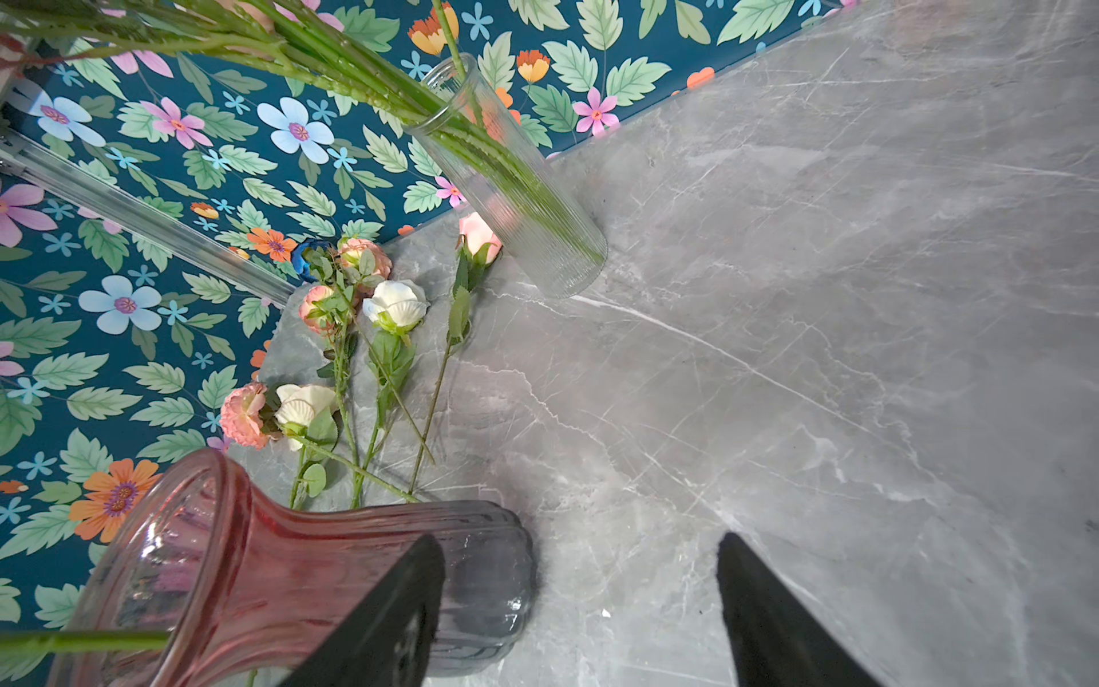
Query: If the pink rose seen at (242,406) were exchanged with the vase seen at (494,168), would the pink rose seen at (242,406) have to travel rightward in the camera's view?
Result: yes
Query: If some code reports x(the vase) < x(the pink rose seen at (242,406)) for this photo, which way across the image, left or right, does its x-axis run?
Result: left
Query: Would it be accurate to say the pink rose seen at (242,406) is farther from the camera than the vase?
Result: yes
